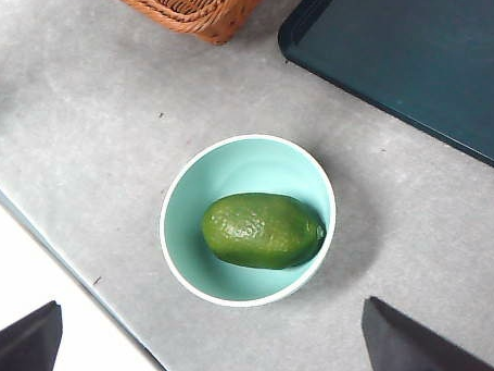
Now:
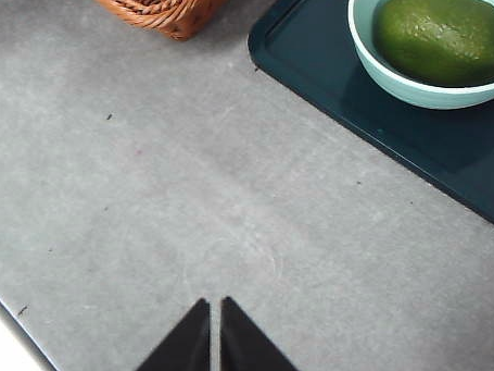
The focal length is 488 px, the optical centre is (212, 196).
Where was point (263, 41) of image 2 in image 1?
[291, 37]
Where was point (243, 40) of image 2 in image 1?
[274, 38]
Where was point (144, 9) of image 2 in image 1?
[186, 17]
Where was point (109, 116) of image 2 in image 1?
[161, 115]
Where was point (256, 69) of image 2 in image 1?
[287, 61]
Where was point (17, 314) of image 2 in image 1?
[93, 284]
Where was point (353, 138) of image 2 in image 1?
[376, 112]
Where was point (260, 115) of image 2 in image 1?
[291, 101]
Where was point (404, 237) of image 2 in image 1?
[427, 194]
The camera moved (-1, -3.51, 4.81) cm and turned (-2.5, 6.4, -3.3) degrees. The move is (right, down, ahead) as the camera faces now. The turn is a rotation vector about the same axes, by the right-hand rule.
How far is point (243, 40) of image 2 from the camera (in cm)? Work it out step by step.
Match in image 1: (274, 38)
Lens distortion: small
With the camera's turn undone = (274, 38) rotated by (2.5, -6.4, 3.3) degrees = (229, 18)
Shift in y = 18 - 40 = -22 px
Pixels from centre = 18 - 196 = -178 px
Depth = (focal length * move down - pixels from centre * move ahead) / shift = (488 * (-3.51) - (-178) * 4.81) / (-22) = (-1712.88 - (-856.18)) / (-22) = -856.7 / (-22) = 38.9 cm
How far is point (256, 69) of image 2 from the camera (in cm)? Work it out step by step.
Match in image 1: (287, 61)
Lens distortion: small
With the camera's turn undone = (287, 61) rotated by (2.5, -6.4, 3.3) degrees = (241, 43)
Shift in y = 43 - 69 = -26 px
Pixels from centre = 43 - 196 = -153 px
Depth = (focal length * move down - pixels from centre * move ahead) / shift = (488 * (-3.51) - (-153) * 4.81) / (-26) = (-1712.88 - (-735.93)) / (-26) = -976.95 / (-26) = 37.6 cm
